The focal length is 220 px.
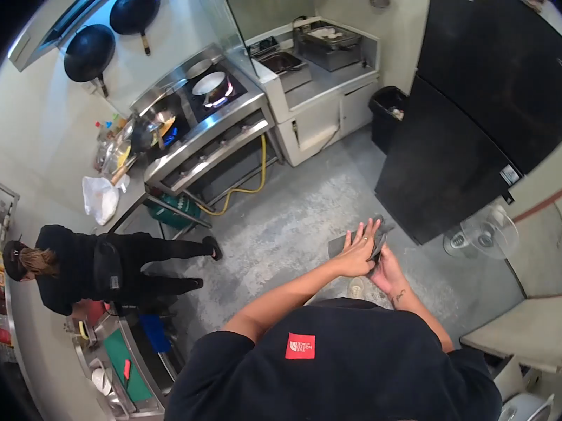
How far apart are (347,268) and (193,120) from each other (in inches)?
40.91

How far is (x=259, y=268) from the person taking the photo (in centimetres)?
150.5

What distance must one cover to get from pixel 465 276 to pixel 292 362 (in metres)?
1.645

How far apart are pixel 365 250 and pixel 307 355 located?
0.951ft

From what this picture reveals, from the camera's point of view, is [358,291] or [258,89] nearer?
[258,89]

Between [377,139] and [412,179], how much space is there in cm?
41.6

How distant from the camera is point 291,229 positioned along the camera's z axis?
1.550 metres

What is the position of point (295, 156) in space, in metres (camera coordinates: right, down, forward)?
(0.106, -0.397, 1.563)

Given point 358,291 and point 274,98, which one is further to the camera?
point 358,291

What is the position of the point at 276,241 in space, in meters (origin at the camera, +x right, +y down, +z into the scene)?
(-0.035, 0.225, 1.553)

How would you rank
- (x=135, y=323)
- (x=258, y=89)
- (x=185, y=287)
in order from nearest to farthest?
1. (x=258, y=89)
2. (x=135, y=323)
3. (x=185, y=287)

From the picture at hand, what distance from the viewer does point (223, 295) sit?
149.3 centimetres

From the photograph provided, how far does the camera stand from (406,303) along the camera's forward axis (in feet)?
1.189

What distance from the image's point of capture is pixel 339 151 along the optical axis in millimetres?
1691

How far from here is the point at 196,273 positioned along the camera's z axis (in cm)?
161.6

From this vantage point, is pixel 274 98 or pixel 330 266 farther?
pixel 274 98

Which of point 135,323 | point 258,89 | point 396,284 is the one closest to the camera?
point 396,284

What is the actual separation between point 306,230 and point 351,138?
36.51 inches

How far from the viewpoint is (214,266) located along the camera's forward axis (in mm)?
1585

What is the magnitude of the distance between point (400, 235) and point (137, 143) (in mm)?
1756

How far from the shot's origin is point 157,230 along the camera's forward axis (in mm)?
1648

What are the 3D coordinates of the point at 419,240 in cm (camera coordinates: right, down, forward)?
(94.3, 20.2, 125.2)

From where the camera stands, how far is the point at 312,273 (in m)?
0.395
